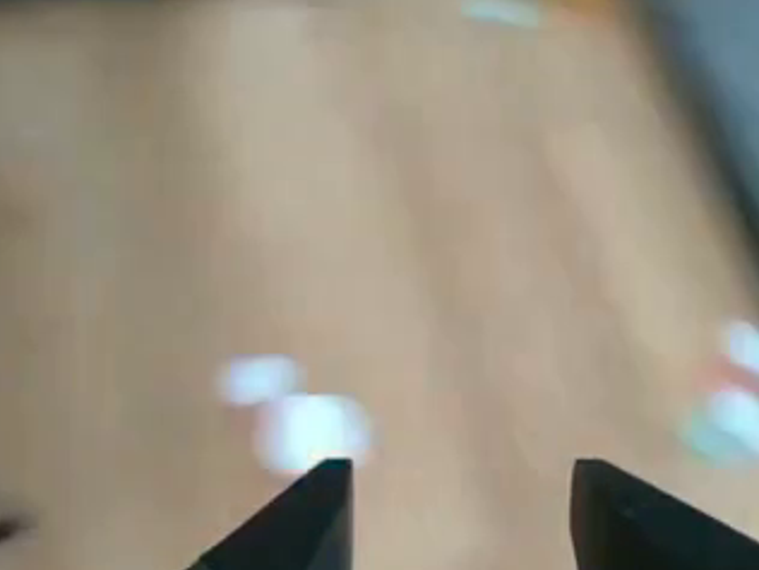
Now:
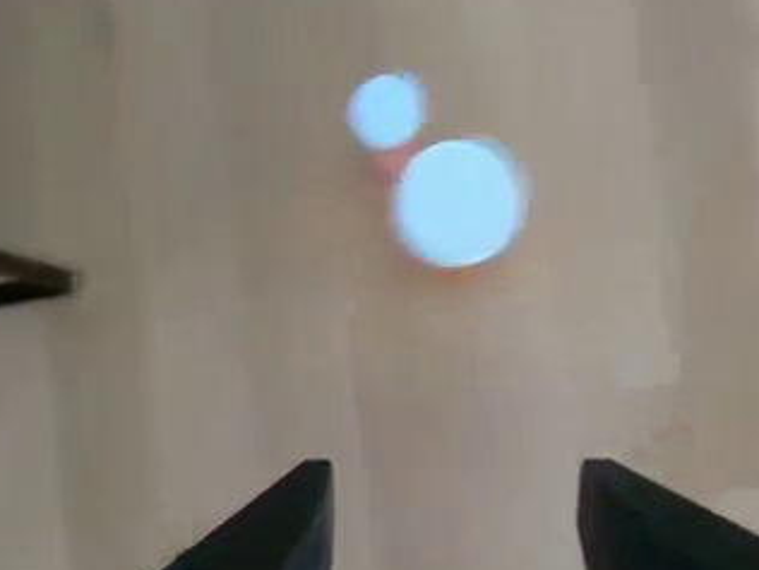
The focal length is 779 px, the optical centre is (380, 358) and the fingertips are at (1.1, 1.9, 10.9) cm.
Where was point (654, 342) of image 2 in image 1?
[462, 519]
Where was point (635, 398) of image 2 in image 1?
[456, 560]
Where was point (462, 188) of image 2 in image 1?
[310, 428]
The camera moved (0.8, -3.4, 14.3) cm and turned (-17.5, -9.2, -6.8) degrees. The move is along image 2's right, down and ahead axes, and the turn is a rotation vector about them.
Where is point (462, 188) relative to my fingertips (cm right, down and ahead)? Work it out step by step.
Same point in image 1: (310, 428)
Lens distortion: small, but there's too little parallax to triangulate reliably
Estimated depth ≈ 28.4 cm
Right of the camera = (x − centre x) × depth / focal length = (462 − 380) × 28.4 / 779 = 3.0 cm
Down from the camera = (y − centre y) × depth / focal length = (188 − 358) × 28.4 / 779 = -6.2 cm
Offset = (right, down, depth) − fingertips = (3.0, -6.2, 28.4) − (1.1, 1.9, 10.9) = (1.9, -8.1, 17.5) cm
If I closed now, would that point be between the fingertips? no
